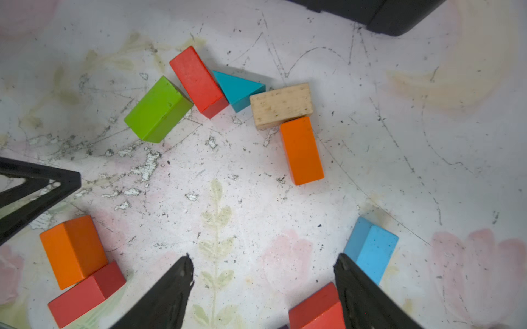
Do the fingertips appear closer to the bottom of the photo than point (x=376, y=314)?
no

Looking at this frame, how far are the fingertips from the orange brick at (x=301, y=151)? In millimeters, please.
about 113 millimeters

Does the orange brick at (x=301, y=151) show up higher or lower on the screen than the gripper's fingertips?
higher

